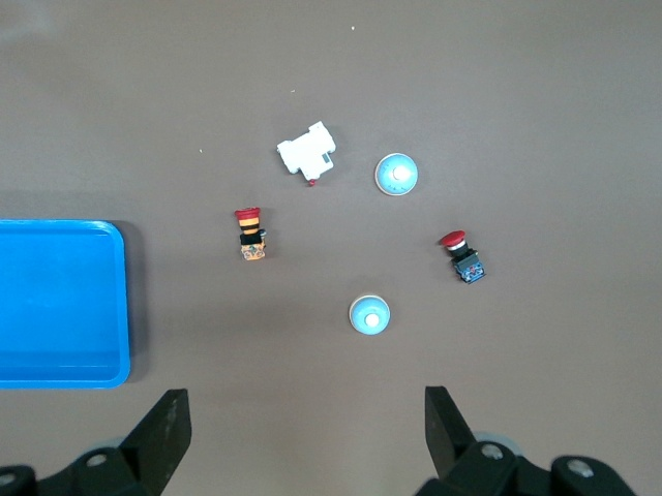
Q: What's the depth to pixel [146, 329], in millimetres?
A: 642 mm
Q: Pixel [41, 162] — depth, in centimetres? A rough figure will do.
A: 61 cm
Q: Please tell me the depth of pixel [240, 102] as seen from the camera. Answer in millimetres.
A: 601 mm
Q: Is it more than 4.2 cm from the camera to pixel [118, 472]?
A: yes
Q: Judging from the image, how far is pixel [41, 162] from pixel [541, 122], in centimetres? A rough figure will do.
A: 77 cm
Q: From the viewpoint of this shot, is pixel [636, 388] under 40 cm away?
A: no
